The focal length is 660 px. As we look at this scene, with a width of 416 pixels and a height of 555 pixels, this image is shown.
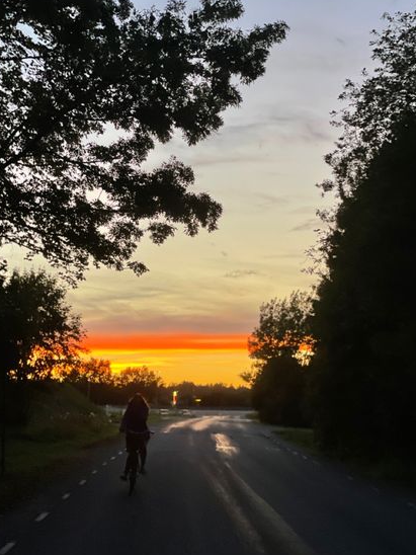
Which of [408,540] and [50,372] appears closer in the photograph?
[408,540]

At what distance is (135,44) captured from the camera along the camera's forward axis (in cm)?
1202

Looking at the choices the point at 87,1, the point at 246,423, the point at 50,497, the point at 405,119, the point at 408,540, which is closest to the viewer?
the point at 408,540

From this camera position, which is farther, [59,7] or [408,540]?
[59,7]

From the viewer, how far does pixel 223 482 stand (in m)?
15.6

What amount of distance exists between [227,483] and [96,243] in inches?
251

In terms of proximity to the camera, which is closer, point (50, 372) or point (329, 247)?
point (329, 247)

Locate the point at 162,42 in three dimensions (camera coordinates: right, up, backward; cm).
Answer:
(-85, 438, -1241)

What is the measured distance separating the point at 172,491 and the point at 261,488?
2.00 metres

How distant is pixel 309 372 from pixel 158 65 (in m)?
21.2

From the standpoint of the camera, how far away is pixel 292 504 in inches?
483

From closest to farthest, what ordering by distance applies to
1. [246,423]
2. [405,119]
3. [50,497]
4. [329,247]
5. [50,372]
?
[50,497], [405,119], [329,247], [50,372], [246,423]

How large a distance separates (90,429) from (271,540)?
1177 inches

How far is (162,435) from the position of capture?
37.2 meters

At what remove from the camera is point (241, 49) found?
13122 millimetres

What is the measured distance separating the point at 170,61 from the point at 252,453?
16.9m

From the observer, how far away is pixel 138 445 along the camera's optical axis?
1457cm

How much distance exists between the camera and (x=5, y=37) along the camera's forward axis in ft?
41.8

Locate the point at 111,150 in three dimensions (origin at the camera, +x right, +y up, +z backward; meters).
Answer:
(-2.07, 2.74, -14.28)

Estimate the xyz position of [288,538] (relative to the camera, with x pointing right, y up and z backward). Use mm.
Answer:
(1107, -3563, -9004)

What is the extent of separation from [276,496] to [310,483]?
10.4ft

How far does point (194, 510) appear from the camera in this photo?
11.4 metres

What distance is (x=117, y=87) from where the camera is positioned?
1278cm
